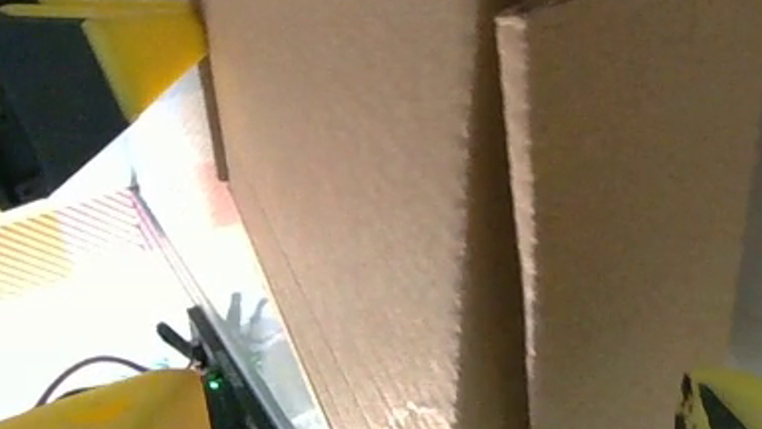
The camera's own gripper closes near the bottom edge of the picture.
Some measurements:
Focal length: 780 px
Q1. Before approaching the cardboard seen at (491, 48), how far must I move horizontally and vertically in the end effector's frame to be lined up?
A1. right 0.6 cm, then up 3.9 cm

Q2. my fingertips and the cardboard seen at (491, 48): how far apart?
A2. 4.3 cm

